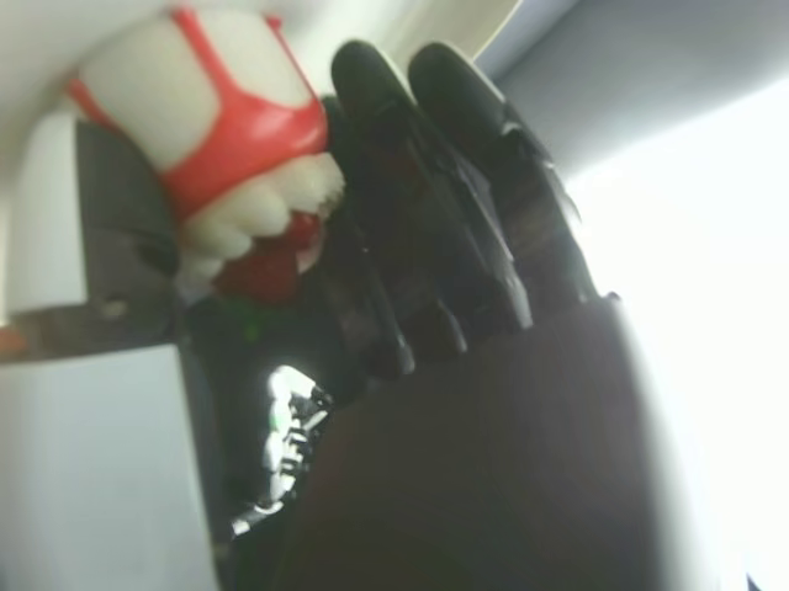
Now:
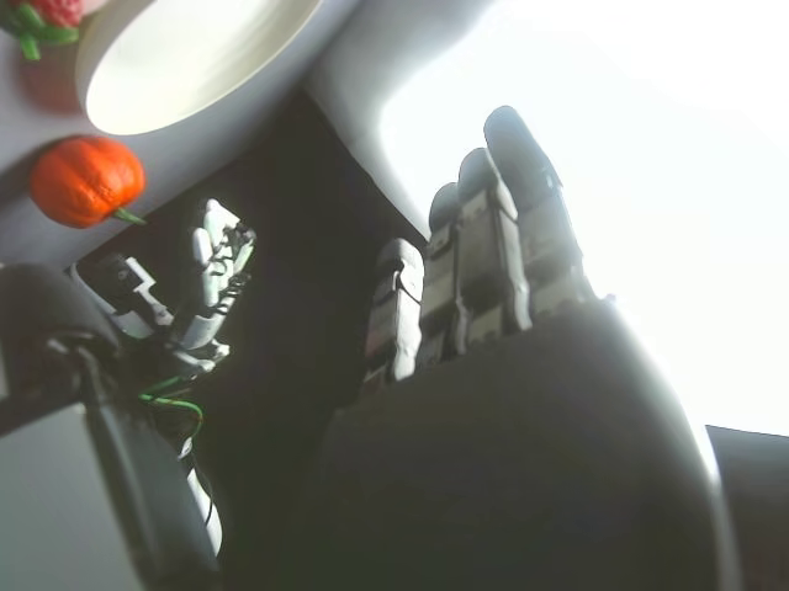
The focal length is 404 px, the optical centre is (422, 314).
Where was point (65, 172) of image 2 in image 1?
out of view
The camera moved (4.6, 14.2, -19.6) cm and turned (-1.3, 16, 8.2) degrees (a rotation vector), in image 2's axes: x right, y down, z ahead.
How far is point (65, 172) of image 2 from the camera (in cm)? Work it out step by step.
Same point in image 1: out of view, so can't triangulate
Depth by eye: about 29.4 cm
